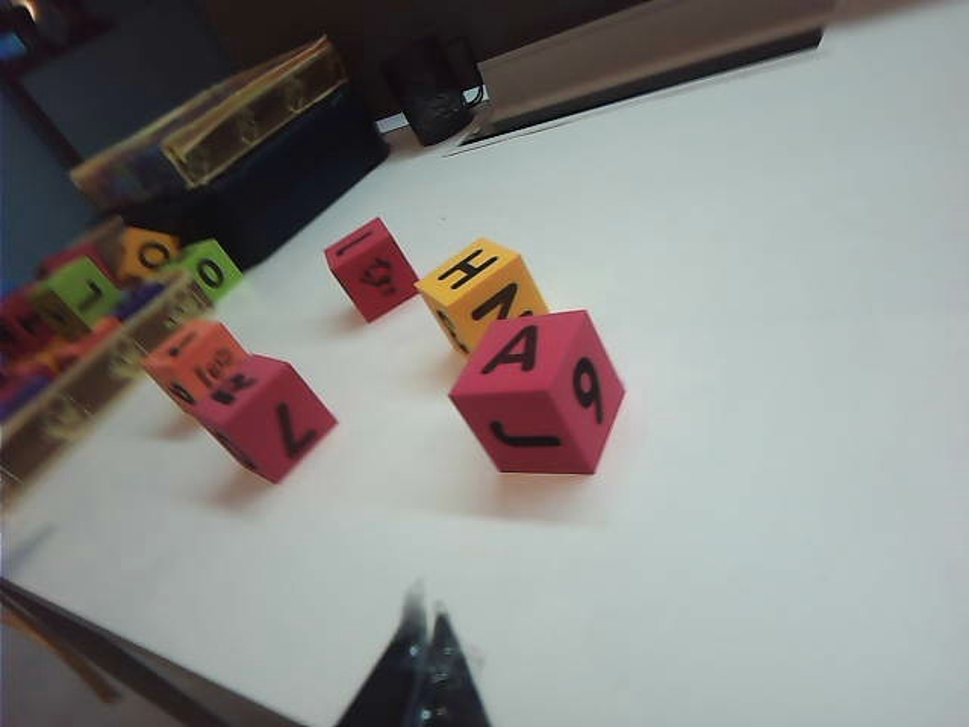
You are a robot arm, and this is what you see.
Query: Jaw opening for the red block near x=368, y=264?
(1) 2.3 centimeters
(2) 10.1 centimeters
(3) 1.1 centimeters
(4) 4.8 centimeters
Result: (4) 4.8 centimeters
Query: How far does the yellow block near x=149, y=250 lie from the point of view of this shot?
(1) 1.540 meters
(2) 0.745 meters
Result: (2) 0.745 meters
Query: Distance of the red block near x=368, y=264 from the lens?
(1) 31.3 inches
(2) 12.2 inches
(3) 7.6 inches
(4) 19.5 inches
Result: (4) 19.5 inches
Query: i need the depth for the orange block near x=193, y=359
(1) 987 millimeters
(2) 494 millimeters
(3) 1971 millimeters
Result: (2) 494 millimeters
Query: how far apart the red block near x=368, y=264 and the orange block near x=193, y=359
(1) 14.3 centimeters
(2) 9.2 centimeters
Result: (1) 14.3 centimeters
